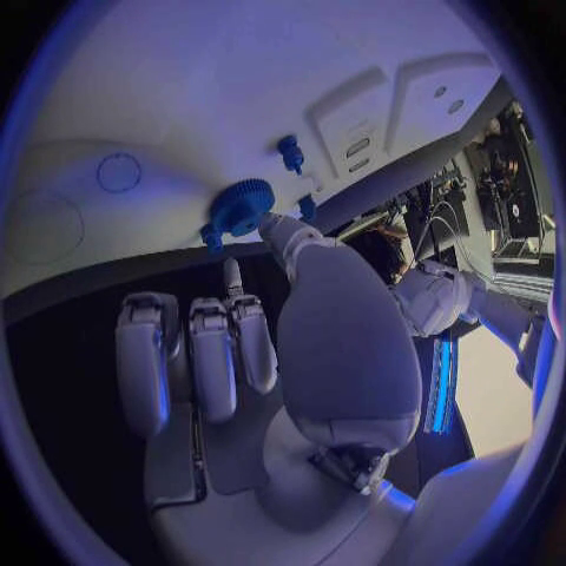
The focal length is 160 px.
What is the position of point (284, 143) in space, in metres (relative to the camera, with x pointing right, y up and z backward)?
(0.004, 0.074, -0.090)

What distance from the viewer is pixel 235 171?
0.327ft

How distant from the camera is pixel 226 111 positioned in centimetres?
5.6

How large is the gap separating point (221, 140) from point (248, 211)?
0.203 feet

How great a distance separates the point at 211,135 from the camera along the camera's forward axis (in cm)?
6.4

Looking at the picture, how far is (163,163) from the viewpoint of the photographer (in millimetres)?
61

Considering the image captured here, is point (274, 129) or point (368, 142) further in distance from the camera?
point (368, 142)

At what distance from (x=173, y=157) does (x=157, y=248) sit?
94 mm

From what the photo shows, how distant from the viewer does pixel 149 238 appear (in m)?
0.11

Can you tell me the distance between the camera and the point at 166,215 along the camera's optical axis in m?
0.10

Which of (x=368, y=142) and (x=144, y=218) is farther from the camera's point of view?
(x=368, y=142)

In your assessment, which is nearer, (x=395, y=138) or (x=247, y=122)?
(x=247, y=122)

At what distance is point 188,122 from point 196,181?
39mm

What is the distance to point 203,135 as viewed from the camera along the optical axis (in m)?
0.06

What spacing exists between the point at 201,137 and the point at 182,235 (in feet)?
0.31

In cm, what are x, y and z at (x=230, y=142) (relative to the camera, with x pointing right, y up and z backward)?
(-2.7, 6.4, -7.4)

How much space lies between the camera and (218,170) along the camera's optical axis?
90mm

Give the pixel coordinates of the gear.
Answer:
(241, 206)
